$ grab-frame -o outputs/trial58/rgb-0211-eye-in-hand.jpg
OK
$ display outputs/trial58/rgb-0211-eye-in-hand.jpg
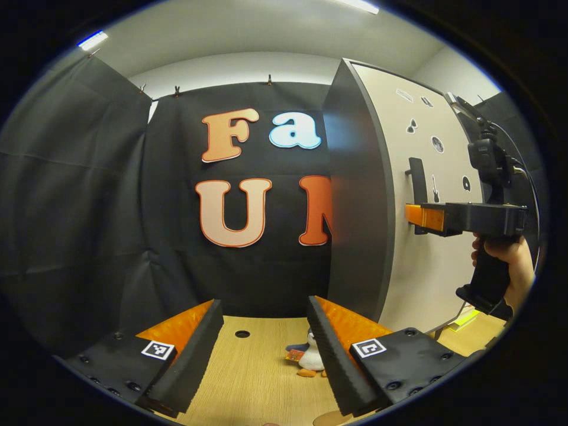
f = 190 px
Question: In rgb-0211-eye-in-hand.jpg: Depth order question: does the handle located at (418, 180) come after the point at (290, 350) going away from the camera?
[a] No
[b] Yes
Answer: [a] No

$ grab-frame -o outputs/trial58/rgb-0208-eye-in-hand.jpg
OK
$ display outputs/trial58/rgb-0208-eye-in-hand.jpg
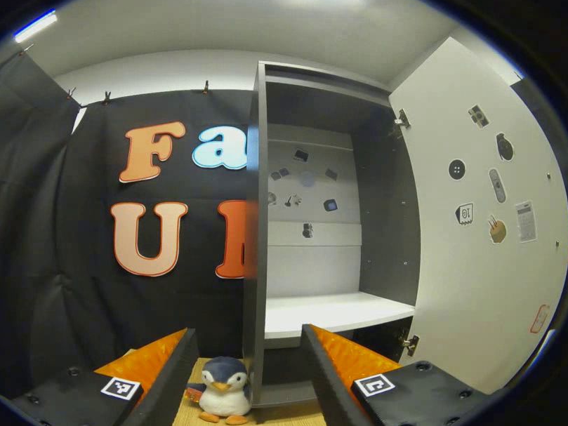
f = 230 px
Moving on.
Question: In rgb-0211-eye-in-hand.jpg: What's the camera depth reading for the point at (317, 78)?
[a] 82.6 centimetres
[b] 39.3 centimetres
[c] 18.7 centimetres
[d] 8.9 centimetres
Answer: [a] 82.6 centimetres

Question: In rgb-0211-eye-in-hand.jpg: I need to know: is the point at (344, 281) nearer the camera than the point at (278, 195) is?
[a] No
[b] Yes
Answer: [b] Yes

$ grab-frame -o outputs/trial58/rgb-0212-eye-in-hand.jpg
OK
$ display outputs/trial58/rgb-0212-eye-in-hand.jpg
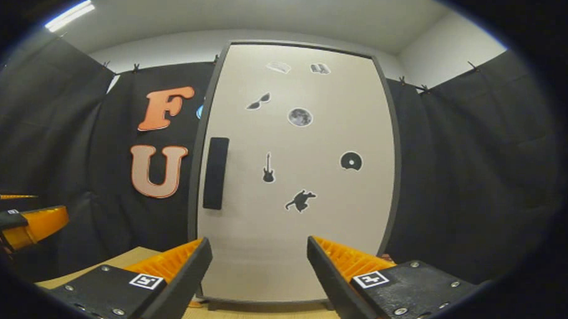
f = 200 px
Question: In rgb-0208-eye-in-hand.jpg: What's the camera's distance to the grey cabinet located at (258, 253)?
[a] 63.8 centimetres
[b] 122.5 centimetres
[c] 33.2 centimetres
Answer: [c] 33.2 centimetres

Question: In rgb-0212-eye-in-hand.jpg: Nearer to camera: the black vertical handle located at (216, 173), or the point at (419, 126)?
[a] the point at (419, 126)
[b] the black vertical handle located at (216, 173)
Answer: [b] the black vertical handle located at (216, 173)

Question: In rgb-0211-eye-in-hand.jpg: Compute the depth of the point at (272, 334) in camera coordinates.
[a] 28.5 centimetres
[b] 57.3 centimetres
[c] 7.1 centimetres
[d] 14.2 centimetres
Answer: [b] 57.3 centimetres

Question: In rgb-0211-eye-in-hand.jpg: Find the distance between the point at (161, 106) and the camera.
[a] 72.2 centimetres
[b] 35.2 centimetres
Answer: [a] 72.2 centimetres

